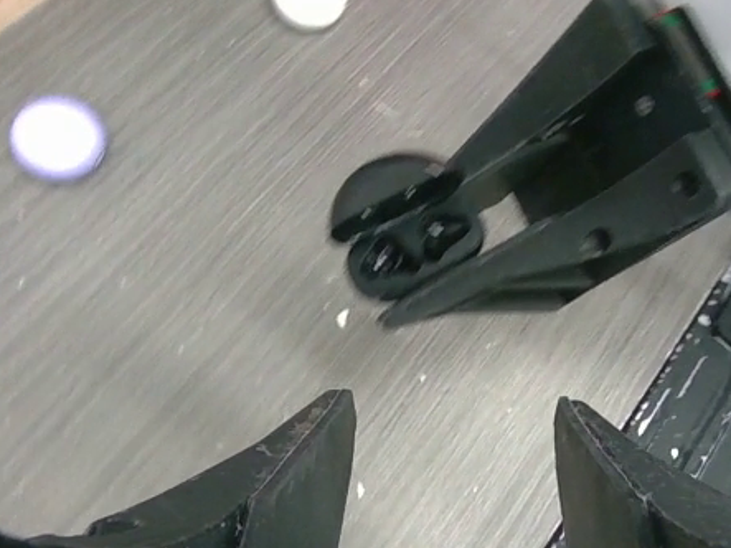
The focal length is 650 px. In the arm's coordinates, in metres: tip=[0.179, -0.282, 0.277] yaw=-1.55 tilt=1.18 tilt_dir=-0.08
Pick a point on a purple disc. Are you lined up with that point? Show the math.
Purple disc: at (58, 139)
Where the gripper would land if lowered vertically: (355, 479)
Offset right in the image ≈ -0.183 m
Offset up in the image ≈ 0.186 m
Image right, in the arm's axes = (cos(yaw), sin(yaw)) = (cos(-1.55), sin(-1.55)) = (0.021, -1.000)
Image up, in the arm's axes = (-sin(yaw), cos(yaw)) = (1.000, 0.021)
Move = offset right * image right + offset up * image up = -0.183 * (0.021, -1.000) + 0.186 * (1.000, 0.021) = (0.182, 0.187) m
New position = tip + move = (0.179, -0.282) + (0.182, 0.187) = (0.361, -0.095) m
Distance to move = sqrt(0.182^2 + 0.187^2) = 0.261 m
Lined up (within 0.02 m)? 0.261 >= 0.02, so no
